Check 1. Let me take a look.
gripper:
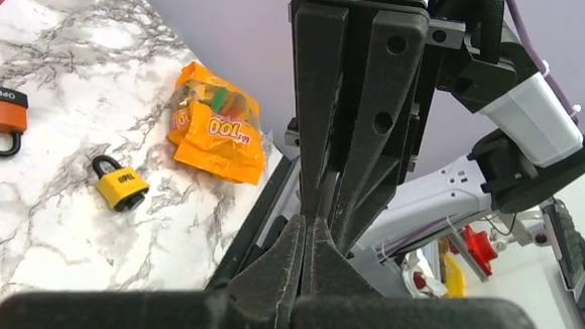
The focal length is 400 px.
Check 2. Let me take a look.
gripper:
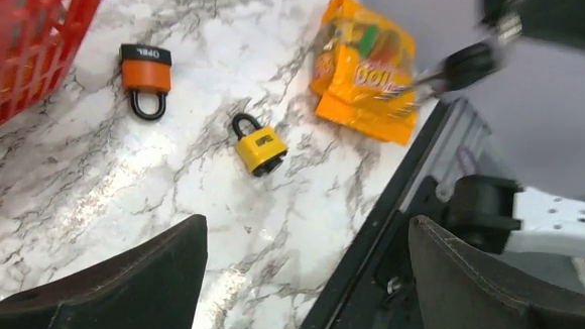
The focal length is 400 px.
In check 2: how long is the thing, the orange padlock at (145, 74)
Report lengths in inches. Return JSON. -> {"result_in": 2.8}
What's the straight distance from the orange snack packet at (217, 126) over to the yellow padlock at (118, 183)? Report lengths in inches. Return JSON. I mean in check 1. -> {"result_in": 6.9}
